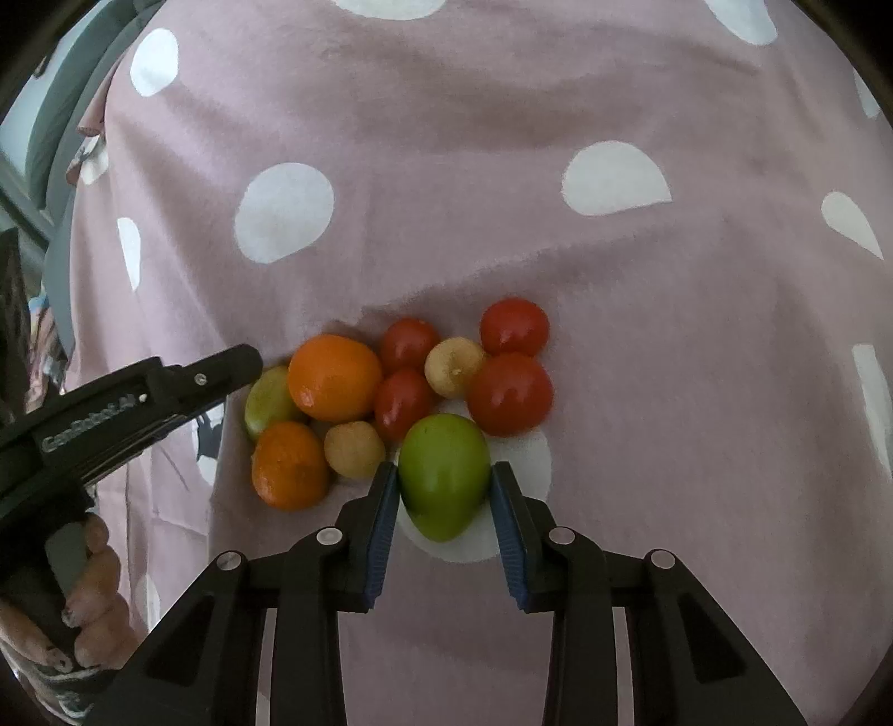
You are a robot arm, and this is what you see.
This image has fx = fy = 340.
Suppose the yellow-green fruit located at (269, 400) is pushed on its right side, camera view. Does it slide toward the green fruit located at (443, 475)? No
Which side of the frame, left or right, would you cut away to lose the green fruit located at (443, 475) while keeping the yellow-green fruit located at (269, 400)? Right
